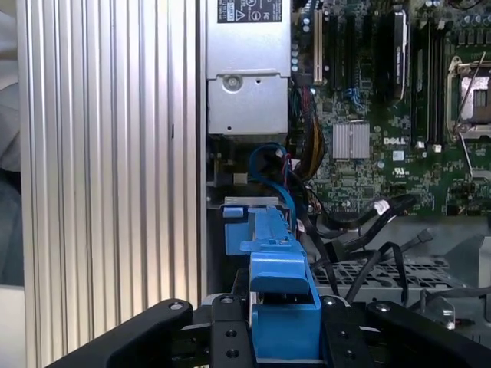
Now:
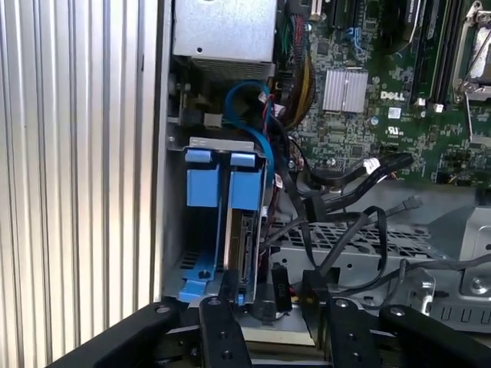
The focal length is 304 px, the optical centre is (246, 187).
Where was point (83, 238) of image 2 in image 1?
[124, 290]
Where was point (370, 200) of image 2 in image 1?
[387, 236]
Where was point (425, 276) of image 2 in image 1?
[445, 304]
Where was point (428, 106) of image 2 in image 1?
[428, 148]
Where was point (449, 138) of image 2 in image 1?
[452, 173]
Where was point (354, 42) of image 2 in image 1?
[354, 100]
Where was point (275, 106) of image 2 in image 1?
[292, 160]
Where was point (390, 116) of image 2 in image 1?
[394, 158]
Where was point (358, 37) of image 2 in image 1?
[357, 95]
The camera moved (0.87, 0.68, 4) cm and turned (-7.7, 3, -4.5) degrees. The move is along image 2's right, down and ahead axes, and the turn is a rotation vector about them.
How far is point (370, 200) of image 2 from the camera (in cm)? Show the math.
Same point in image 1: (387, 236)
Lens distortion: small
Without the rotation = (387, 236) rotated by (7.7, -3, 4.5) degrees = (364, 204)
Disparity in x = 364 - 370 = -6 px, too small to triangulate
Depth by eye ≈ 36.0 cm
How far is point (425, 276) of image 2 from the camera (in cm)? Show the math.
Same point in image 1: (445, 304)
Lens distortion: small
Without the rotation = (445, 304) rotated by (7.7, -3, 4.5) degrees = (408, 270)
Disparity in x = 408 - 425 = -17 px
Pixels from centre = 408 - 246 = 162 px
Depth = (focal length · move right - pixels from centre · move ahead) / disparity = (304 · 0.87 - 162 · 4) / (-17) = (264.48 - 648) / (-17) = -383.52 / (-17) = 22.6 cm
